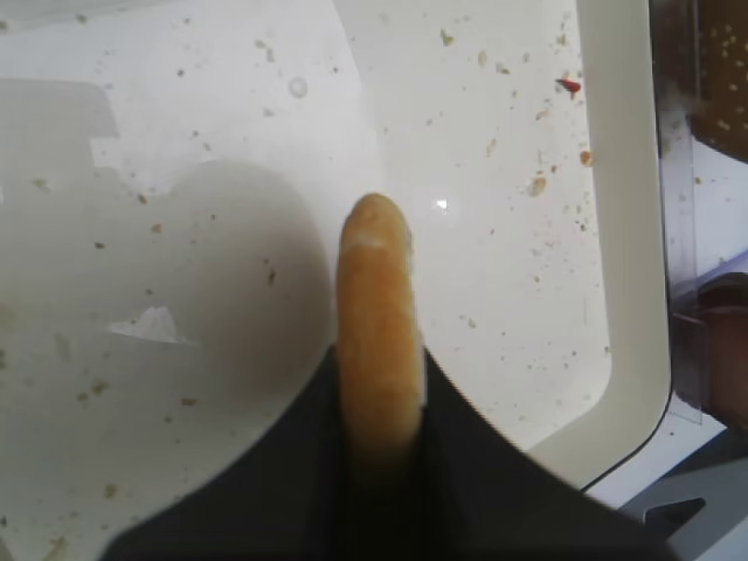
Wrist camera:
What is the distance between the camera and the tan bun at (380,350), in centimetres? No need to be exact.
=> 9 centimetres
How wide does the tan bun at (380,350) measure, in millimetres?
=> 12 millimetres
